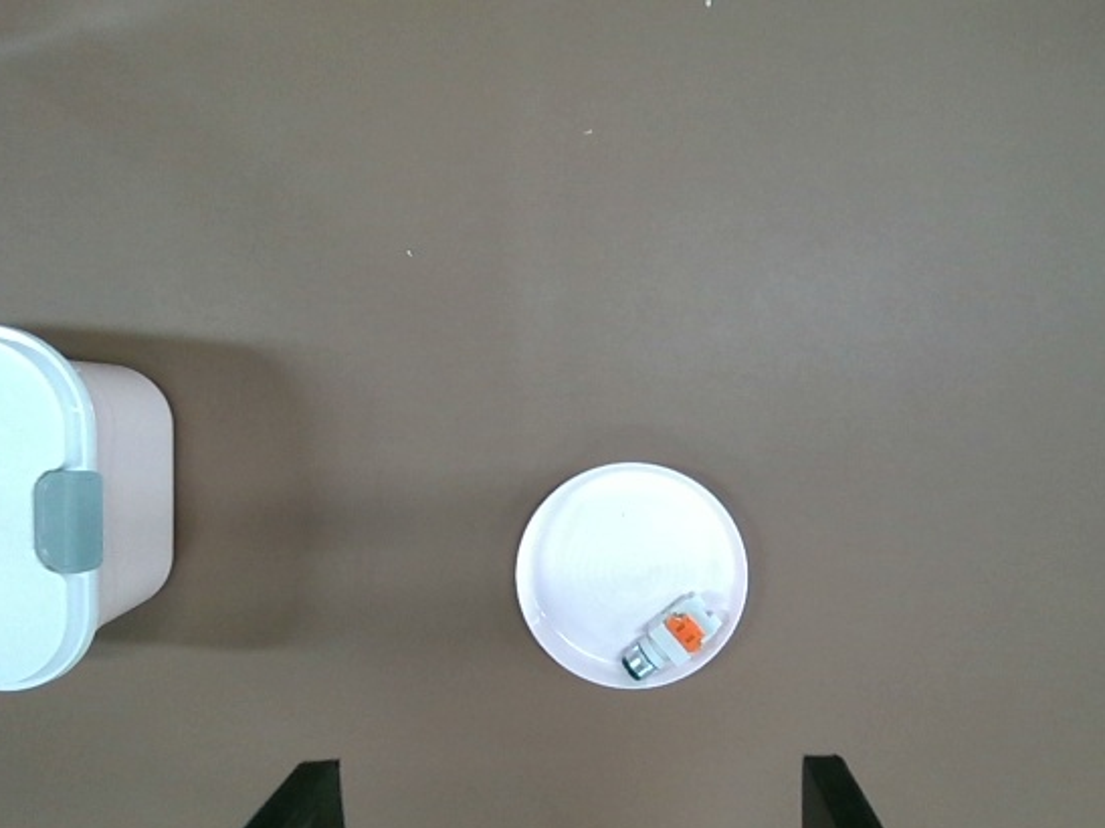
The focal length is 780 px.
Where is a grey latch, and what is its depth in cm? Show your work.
Pixel: (69, 495)
Endpoints: (68, 471), (68, 572)
Size in the image = 572 - 471 = 101 px
Real size ≈ 6.3 cm
Depth = focal length × real size / size in the image = 780 × 6.3 / 101 = 48.7 cm
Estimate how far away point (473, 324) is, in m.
0.620
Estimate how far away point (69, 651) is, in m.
0.499
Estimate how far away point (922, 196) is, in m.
0.595
